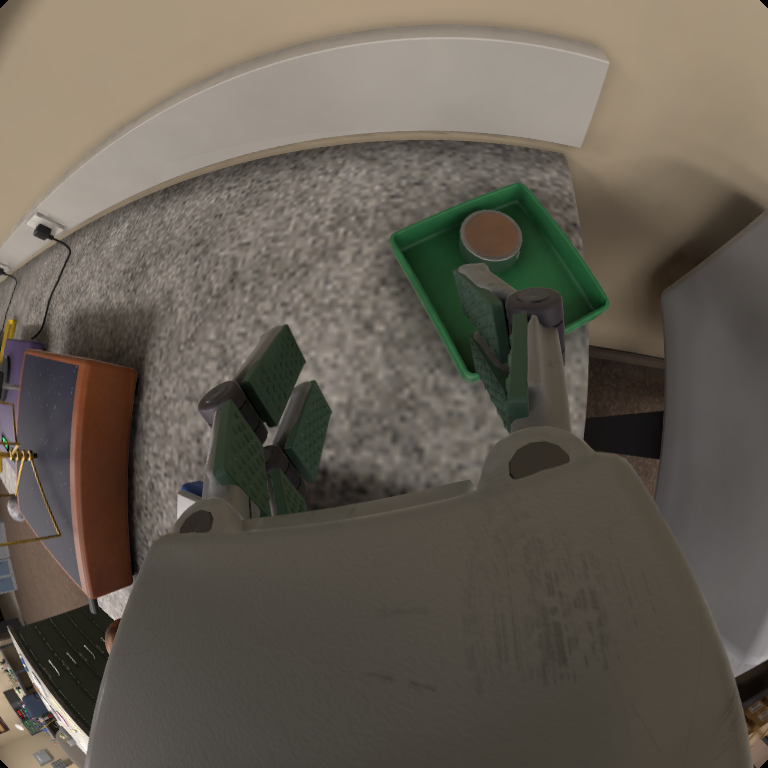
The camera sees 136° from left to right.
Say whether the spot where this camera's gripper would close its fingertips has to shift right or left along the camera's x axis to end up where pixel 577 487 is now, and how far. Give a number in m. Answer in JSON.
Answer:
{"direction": "right", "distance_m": 0.021}

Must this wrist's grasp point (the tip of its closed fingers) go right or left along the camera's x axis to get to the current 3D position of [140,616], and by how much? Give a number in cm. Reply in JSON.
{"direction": "left", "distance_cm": 3.8}

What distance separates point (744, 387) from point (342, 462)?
41.5 cm

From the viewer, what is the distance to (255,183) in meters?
0.335

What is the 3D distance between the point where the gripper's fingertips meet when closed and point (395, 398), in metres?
0.138

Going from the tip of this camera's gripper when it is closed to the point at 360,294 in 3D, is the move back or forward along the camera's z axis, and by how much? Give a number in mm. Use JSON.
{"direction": "forward", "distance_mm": 155}

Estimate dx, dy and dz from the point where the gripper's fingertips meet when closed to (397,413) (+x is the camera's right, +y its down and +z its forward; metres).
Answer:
(0.010, 0.033, 0.134)

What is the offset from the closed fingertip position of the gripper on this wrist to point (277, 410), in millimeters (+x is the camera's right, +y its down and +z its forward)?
(-38, 18, -21)

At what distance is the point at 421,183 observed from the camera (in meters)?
0.288

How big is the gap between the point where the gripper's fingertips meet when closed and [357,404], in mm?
146

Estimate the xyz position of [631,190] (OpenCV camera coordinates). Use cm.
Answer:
(32.1, -25.1, 27.9)

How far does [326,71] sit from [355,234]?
167 mm

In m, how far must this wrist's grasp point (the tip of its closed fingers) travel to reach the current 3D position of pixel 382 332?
0.150

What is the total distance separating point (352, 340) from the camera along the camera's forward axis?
0.279m

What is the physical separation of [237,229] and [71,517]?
40.1cm

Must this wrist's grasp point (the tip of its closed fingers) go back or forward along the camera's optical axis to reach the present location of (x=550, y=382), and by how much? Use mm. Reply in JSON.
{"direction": "back", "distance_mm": 72}

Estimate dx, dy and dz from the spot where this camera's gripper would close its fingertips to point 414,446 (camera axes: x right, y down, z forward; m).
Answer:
(0.024, 0.059, 0.128)

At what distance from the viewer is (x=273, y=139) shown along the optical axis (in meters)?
0.274

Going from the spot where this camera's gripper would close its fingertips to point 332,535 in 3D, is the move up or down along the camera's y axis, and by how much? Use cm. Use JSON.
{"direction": "down", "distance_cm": 2.7}

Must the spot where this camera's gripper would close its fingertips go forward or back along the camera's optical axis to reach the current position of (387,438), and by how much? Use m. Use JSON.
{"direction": "forward", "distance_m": 0.133}
